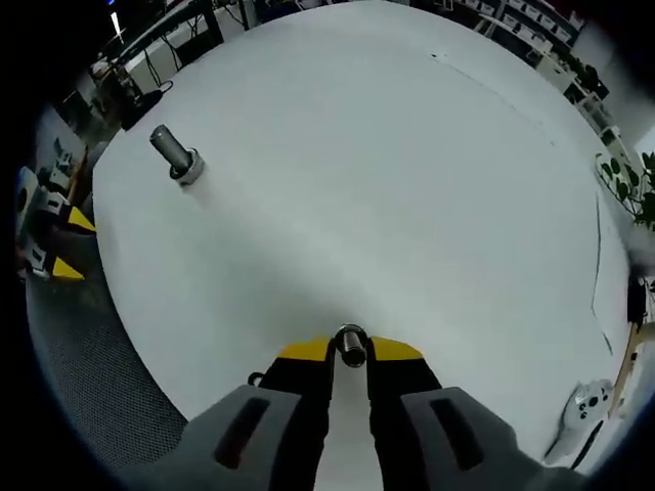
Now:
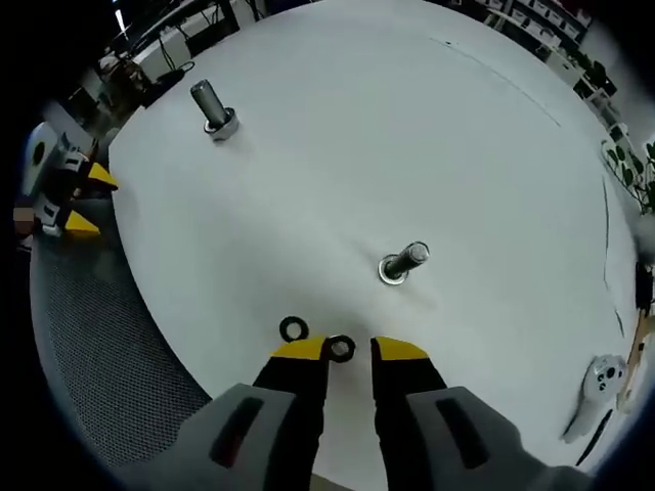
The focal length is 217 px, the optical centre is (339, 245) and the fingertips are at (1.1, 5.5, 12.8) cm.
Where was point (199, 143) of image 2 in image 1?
[166, 187]
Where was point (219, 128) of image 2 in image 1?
[183, 173]
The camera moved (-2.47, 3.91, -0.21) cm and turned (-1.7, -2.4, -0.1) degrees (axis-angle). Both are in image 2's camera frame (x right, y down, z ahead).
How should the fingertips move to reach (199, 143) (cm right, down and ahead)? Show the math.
Match in image 1: (166, 187)
Lens distortion: too large to triangulate
Depth by eye ≈ 18.2 cm
Right of the camera ≈ -15.5 cm
Down from the camera ≈ -11.2 cm
Offset = (right, down, depth) − fingertips = (-15.5, -11.2, 18.2) − (1.1, 5.5, 12.8) = (-16.6, -16.7, 5.4) cm
Between the fingers? no
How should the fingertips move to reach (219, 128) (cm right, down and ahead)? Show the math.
Match in image 1: (183, 173)
Lens distortion: too large to triangulate
Depth by eye ≈ 16.3 cm
Right of the camera ≈ -11.6 cm
Down from the camera ≈ -11.3 cm
Offset = (right, down, depth) − fingertips = (-11.6, -11.3, 16.3) − (1.1, 5.5, 12.8) = (-12.7, -16.8, 3.5) cm
Between the fingers? no
